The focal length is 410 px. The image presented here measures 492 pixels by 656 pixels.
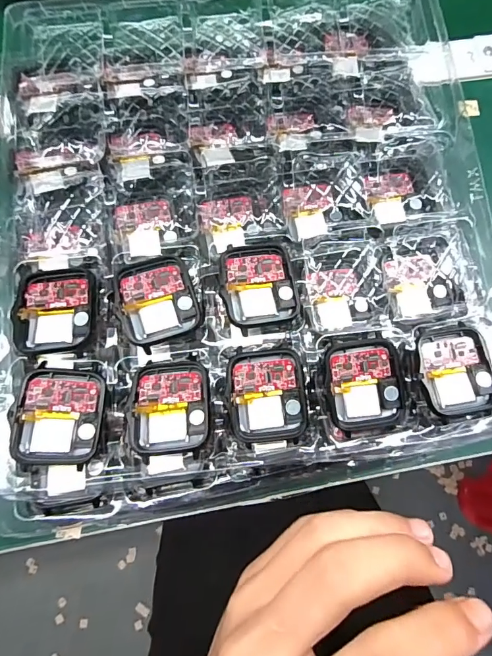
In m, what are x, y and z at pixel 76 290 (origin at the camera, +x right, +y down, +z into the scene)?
(-0.084, -0.020, 0.218)

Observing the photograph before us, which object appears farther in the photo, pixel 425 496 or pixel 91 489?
pixel 425 496

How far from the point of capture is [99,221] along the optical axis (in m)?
0.233

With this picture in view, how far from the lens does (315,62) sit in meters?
0.245

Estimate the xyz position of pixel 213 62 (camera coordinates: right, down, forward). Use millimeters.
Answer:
(-18, -165, 250)

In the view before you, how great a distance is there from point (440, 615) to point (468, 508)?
0.929 meters

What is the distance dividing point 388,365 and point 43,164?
225 millimetres

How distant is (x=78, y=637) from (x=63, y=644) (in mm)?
28

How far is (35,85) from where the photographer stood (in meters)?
0.259

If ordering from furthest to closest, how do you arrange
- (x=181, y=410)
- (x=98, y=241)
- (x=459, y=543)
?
(x=459, y=543) → (x=98, y=241) → (x=181, y=410)

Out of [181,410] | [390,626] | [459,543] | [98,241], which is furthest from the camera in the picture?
[459,543]

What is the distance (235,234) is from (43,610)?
1.009 m

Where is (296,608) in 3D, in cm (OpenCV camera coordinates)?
(1.8, 9.6, 14.2)

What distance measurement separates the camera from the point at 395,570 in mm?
142

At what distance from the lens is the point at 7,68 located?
0.844 ft

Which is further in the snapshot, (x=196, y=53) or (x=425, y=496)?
(x=425, y=496)

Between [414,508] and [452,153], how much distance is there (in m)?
0.896

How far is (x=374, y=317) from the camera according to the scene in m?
0.216

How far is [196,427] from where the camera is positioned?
7.86 inches

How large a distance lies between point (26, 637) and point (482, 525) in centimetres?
97.7

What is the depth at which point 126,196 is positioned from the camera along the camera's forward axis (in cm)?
23.3

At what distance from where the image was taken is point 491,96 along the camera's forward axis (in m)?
0.319

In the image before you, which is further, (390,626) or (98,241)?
(98,241)
